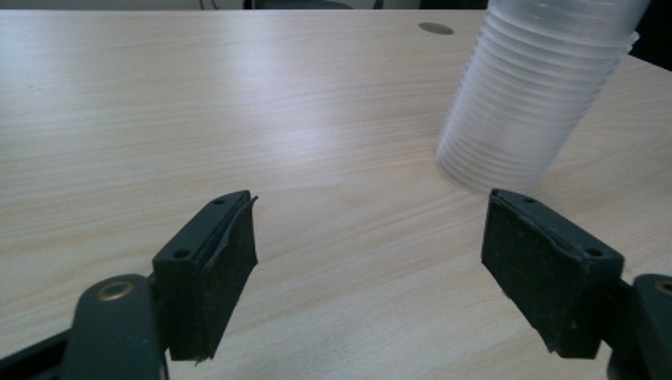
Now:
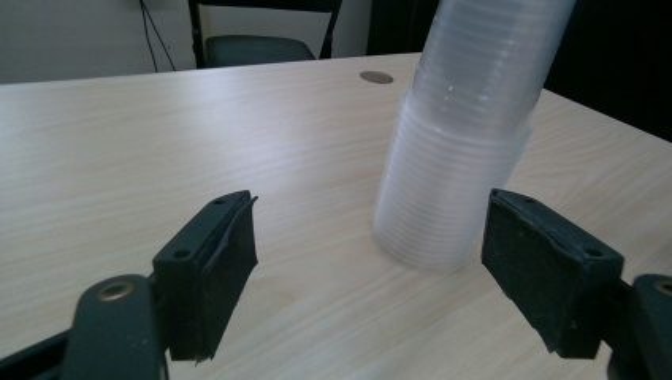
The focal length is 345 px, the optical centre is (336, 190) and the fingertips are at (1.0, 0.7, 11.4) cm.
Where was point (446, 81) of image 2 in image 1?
out of view
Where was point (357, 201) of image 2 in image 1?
[419, 132]
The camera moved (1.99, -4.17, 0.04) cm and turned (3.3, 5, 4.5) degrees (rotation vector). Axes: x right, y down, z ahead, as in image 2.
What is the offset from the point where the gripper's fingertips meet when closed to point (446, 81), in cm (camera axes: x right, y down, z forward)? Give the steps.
Match in image 1: out of view, so can't triangulate
Estimated depth ~ 15.8 cm
Right of the camera = (x - centre x) * depth / focal length = (446 - 336) * 15.8 / 345 = 5.0 cm
Down from the camera = (y - centre y) * depth / focal length = (81 - 190) * 15.8 / 345 = -5.0 cm
Offset = (right, down, depth) - fingertips = (5.0, -5.0, 15.8) - (1.0, 0.7, 11.4) = (4.0, -5.7, 4.4) cm
Between the fingers? no
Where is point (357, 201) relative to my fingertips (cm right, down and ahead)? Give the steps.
Match in image 1: (419, 132)
Lens distortion: small
With the camera's turn undone = (419, 132) rotated by (-3.3, -5, -4.5) degrees = (383, 148)
Disparity in y = 148 - 201 = -53 px
Pixels from centre = 148 - 190 = -42 px
Depth = (focal length * move down - pixels from centre * move ahead) / disparity = (345 * (-4.17) - (-42) * 0.04) / (-53) = (-1438.65 - (-1.68)) / (-53) = -1436.97 / (-53) = 27.1 cm
Right of the camera = (x - centre x) * depth / focal length = (357 - 336) * 27.1 / 345 = 1.6 cm
Down from the camera = (y - centre y) * depth / focal length = (201 - 190) * 27.1 / 345 = 0.9 cm
Offset = (right, down, depth) - fingertips = (1.6, 0.9, 27.1) - (1.0, 0.7, 11.4) = (0.6, 0.2, 15.7) cm
Between the fingers? no
